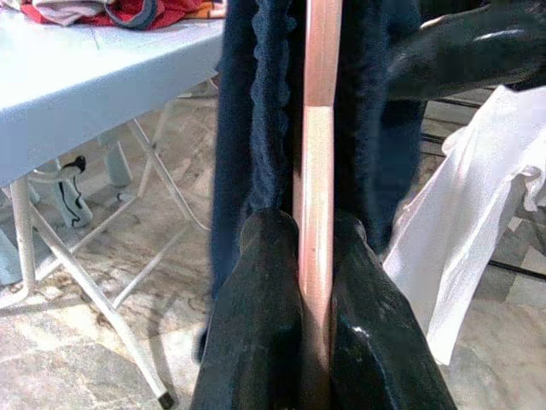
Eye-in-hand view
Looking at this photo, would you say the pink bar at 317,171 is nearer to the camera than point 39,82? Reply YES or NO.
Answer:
YES
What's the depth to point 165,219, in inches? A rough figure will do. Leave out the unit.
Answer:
45
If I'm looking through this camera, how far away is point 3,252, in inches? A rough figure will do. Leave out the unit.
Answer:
36
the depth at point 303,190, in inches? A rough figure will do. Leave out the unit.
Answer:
3
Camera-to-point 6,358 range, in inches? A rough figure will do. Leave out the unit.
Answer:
32
